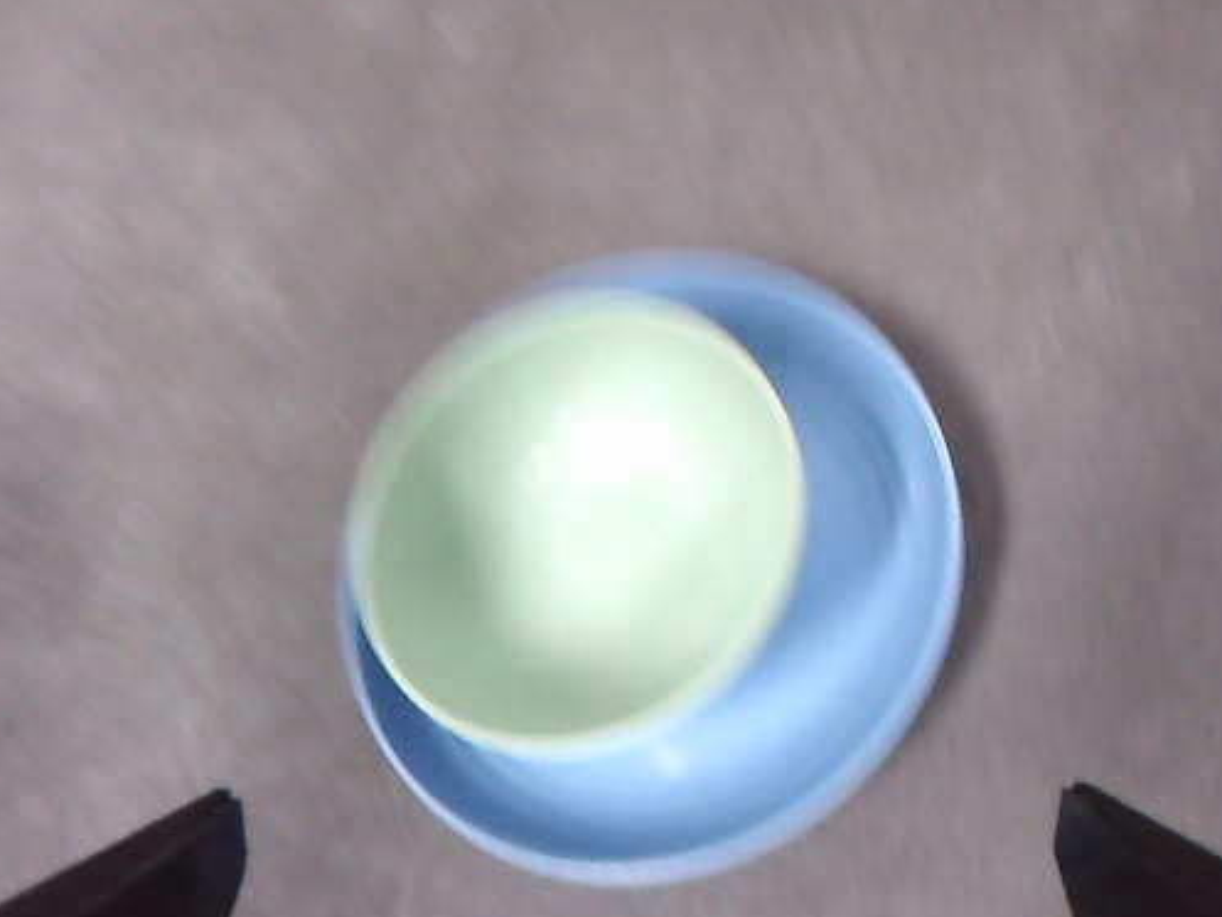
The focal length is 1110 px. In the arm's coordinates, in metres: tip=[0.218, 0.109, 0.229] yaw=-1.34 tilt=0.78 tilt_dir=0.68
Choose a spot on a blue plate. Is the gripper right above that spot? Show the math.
Blue plate: pixel (682, 805)
Going straight down, the gripper lands at: (944, 887)
Gap right in the image ≈ -0.075 m
Gap up in the image ≈ 0.023 m
Image right, in the arm's axes = (cos(yaw), sin(yaw)) = (cos(-1.34), sin(-1.34)) = (0.229, -0.973)
Image up, in the arm's axes = (-sin(yaw), cos(yaw)) = (0.973, 0.229)
Move = gap right × image right + gap up × image up = -0.075 × (0.229, -0.973) + 0.023 × (0.973, 0.229) = (0.005, 0.078) m
Target = tip + move = (0.218, 0.109) + (0.005, 0.078) = (0.223, 0.187) m
Distance to move = √(0.005² + 0.078²) = 0.078 m
Lined up (within 0.02 m)? 0.078 ≥ 0.02, so no
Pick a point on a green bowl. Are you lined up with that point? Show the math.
Green bowl: pixel (576, 517)
Going straight down, the gripper lands at: (944, 887)
Gap right in the image ≈ -0.107 m
Gap up in the image ≈ 0.116 m
Image right, in the arm's axes = (cos(yaw), sin(yaw)) = (cos(-1.34), sin(-1.34)) = (0.229, -0.973)
Image up, in the arm's axes = (-sin(yaw), cos(yaw)) = (0.973, 0.229)
Move = gap right × image right + gap up × image up = -0.107 × (0.229, -0.973) + 0.116 × (0.973, 0.229) = (0.088, 0.131) m
Target = tip + move = (0.218, 0.109) + (0.088, 0.131) = (0.306, 0.240) m
Distance to move = √(0.088² + 0.131²) = 0.158 m
Lined up (within 0.02 m)? 0.158 ≥ 0.02, so no
